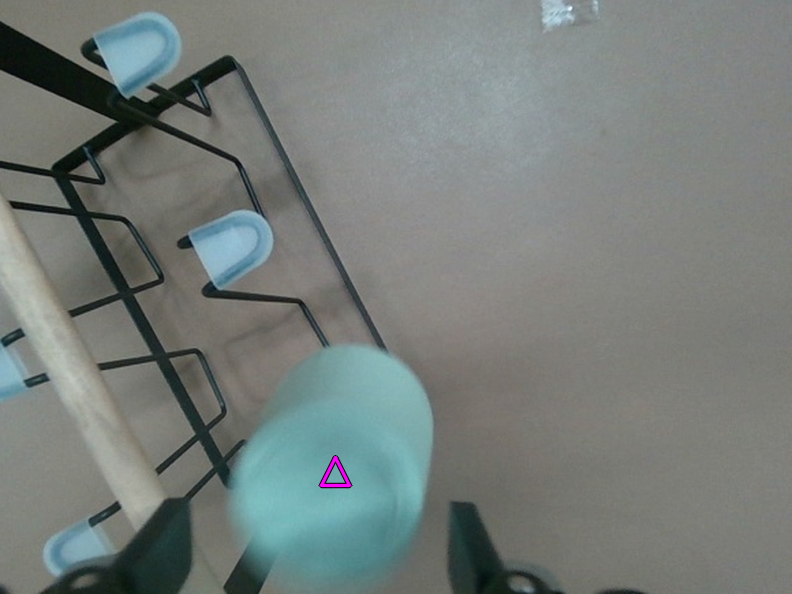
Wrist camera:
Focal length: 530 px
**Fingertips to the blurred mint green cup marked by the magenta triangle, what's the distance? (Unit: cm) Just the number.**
1.5

